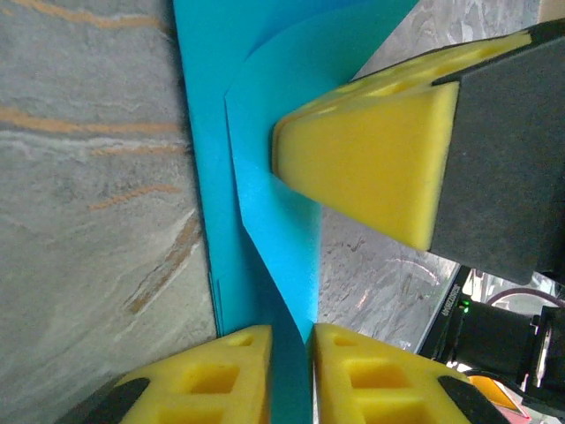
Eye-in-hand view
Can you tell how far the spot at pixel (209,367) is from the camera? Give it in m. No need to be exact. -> It's about 0.07 m away.
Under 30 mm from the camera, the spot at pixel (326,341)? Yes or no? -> No.
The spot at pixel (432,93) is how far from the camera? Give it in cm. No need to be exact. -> About 6 cm.
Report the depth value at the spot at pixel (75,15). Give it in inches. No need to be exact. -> Estimated at 2 in.
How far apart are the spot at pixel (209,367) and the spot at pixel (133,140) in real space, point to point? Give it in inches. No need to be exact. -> The distance is about 2 in.
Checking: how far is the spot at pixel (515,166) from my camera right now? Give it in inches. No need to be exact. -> Its depth is about 3 in.
